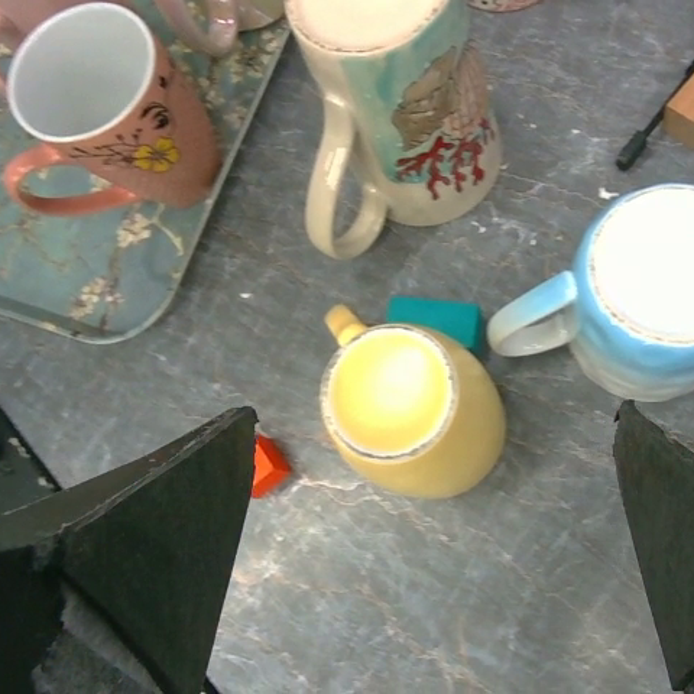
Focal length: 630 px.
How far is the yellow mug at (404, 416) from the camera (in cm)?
26.1
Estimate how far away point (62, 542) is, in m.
0.073
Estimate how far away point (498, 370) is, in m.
0.351
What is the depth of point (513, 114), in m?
0.390
